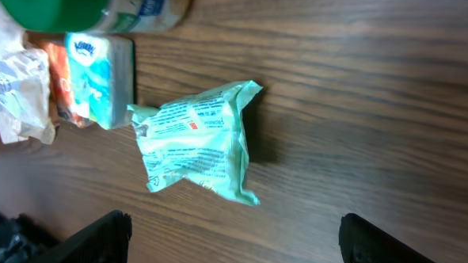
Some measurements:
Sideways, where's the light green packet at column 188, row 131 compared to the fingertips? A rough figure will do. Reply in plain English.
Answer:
My estimate is 3 centimetres to the left.
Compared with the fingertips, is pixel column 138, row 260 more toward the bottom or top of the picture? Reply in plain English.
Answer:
Pixel column 138, row 260 is nearer the bottom of the picture than the fingertips.
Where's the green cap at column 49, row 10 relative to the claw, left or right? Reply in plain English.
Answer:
That's left.
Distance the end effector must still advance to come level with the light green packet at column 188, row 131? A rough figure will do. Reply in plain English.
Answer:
Still 8 centimetres.
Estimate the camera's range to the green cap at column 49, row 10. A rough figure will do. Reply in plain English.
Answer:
Around 11 centimetres.
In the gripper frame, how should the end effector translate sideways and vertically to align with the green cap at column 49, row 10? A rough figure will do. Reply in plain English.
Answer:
Move the gripper 8 centimetres to the left and 7 centimetres up.
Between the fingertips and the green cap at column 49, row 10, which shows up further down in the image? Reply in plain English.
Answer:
In the image, the fingertips appear further down.
